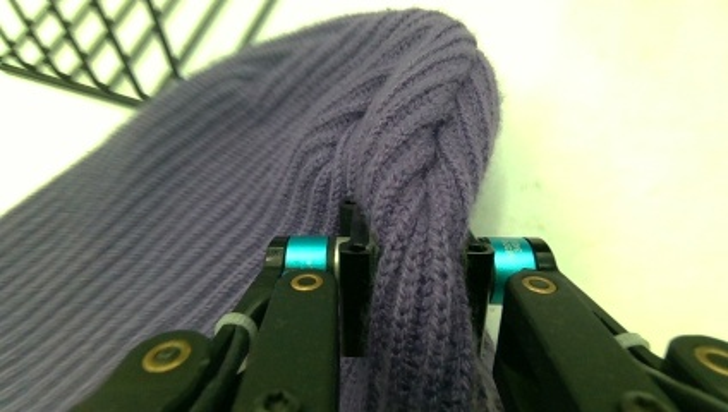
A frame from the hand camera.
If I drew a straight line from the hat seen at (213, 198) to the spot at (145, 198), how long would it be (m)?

0.028m

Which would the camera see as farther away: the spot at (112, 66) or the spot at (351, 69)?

the spot at (112, 66)

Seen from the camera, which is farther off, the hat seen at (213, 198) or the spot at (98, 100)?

the spot at (98, 100)

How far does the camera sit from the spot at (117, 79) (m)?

0.197m

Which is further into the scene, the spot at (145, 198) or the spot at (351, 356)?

the spot at (145, 198)

